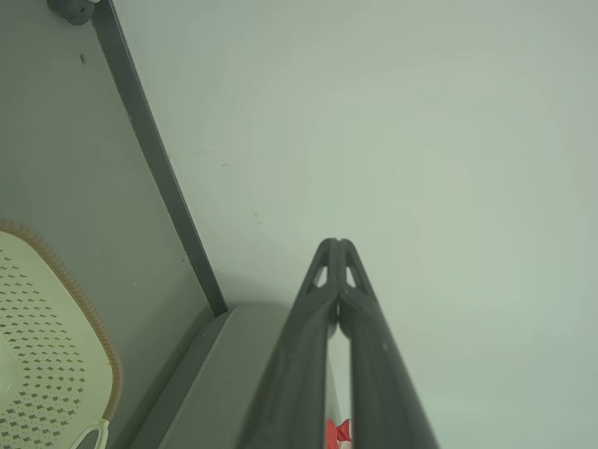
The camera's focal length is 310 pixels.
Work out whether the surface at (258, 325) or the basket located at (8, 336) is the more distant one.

the surface at (258, 325)

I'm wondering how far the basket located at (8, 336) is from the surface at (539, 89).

868 millimeters

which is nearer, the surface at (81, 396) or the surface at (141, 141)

the surface at (81, 396)

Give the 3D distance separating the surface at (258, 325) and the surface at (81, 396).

405 millimeters

